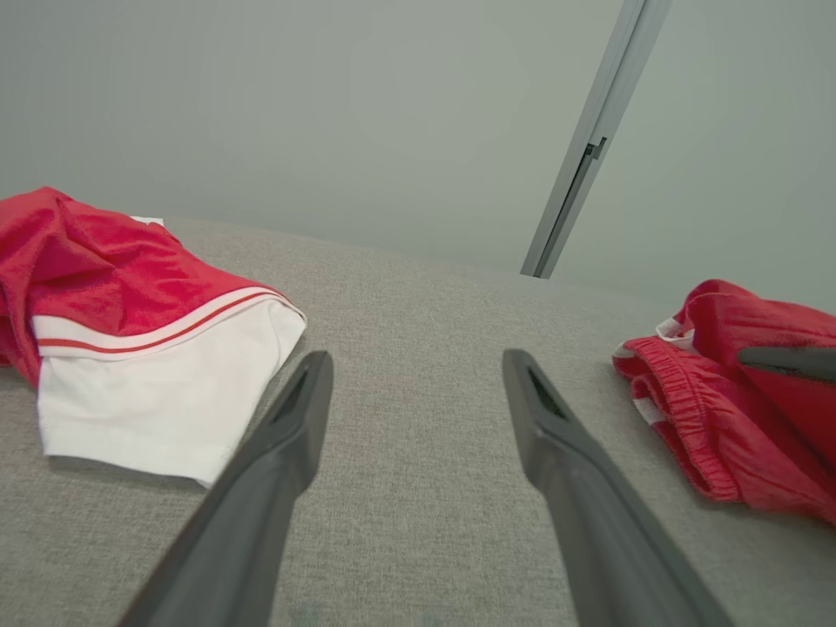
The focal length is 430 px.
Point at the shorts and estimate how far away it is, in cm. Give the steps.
Location: (784, 435)
Opposite edges: (758, 509), (820, 312)
Apparent span = sqrt((820 - 758)^2 + (509 - 312)^2) = 207 px
Real span: about 11.6 cm
Depth = focal length * real span / apparent span = 430 * 11.6 / 207 = 24.1 cm
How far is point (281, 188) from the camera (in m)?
0.666
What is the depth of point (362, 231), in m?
0.718
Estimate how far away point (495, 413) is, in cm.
25.8
